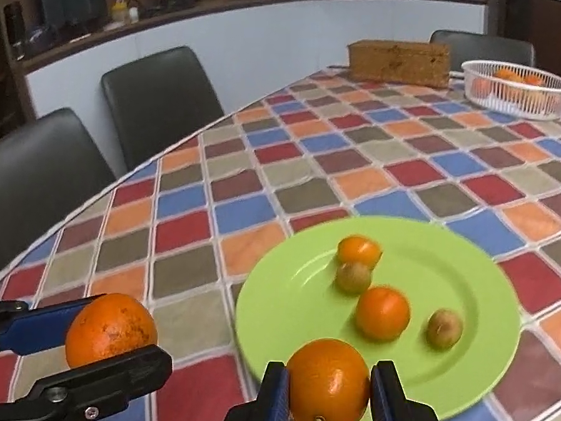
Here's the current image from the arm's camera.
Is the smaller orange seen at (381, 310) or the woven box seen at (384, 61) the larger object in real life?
The woven box.

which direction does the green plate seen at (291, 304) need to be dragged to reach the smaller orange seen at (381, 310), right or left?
Right.

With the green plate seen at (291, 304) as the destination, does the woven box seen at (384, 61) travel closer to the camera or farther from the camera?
Closer.

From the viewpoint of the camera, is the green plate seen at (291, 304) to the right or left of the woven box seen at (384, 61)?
Left.

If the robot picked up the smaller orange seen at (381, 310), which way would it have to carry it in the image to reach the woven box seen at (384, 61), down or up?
Up.

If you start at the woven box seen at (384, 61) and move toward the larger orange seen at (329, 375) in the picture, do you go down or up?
Down.

